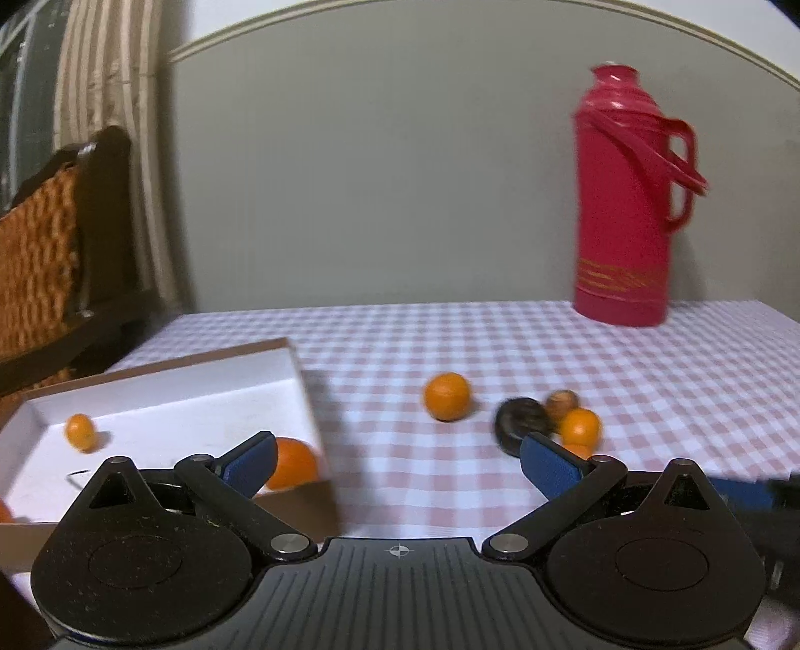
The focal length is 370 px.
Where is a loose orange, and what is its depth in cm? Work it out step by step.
Location: (448, 398)
Endpoints: (440, 373), (455, 422)
Size in pixels = √((455 − 440)² + (422 − 373)²) = 51 px
True size ≈ 3.9 cm
Depth = focal length × true size / size in pixels = 370 × 3.9 / 51 = 28.3 cm
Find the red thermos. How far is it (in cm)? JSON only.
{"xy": [625, 200], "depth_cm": 37.9}
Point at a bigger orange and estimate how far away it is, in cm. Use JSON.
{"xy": [295, 463], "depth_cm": 20.1}
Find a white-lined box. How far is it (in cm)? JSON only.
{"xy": [175, 420], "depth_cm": 29.2}
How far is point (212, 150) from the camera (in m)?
0.55
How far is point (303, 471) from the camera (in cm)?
20.1
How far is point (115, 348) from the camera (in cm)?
48.5
